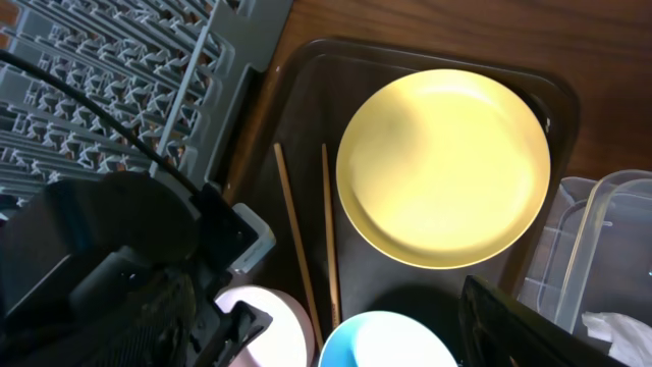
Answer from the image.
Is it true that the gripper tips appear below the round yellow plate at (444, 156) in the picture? yes
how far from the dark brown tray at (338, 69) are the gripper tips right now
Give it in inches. ~12.9 in
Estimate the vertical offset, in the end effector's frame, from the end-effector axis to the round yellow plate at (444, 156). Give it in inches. 1.5 in down
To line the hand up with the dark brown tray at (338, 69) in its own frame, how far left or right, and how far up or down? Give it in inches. 0.6 in right and 1.2 in up
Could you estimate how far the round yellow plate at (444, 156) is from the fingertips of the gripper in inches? ~10.2 in
